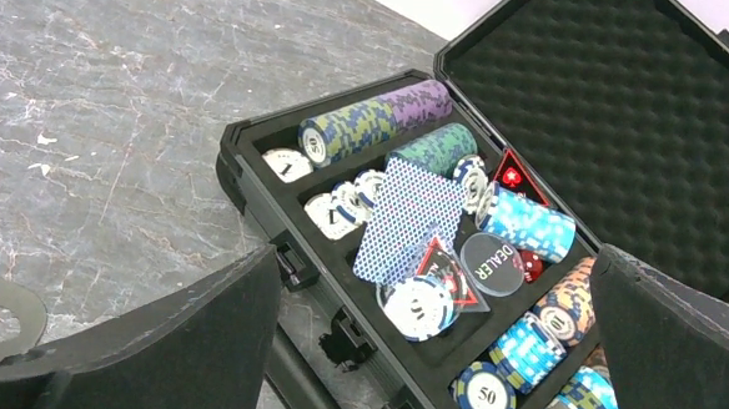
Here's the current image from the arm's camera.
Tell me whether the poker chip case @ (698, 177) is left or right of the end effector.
right
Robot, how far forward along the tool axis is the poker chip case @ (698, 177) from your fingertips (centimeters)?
22.7 centimeters
